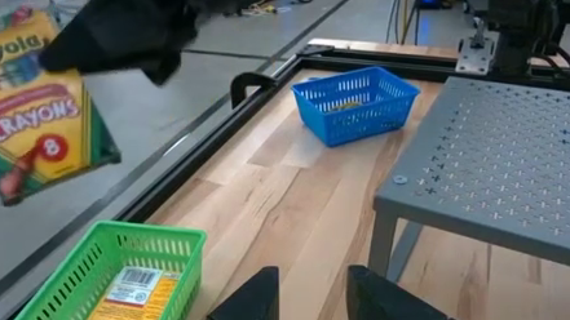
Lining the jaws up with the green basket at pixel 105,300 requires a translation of 16.1 cm to the left and 14.5 cm down.
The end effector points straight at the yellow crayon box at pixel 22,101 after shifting 16.1 cm to the left and 3.1 cm up.
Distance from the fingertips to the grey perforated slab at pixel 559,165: 25.8 cm.
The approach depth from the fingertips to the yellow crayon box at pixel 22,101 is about 15.5 cm.
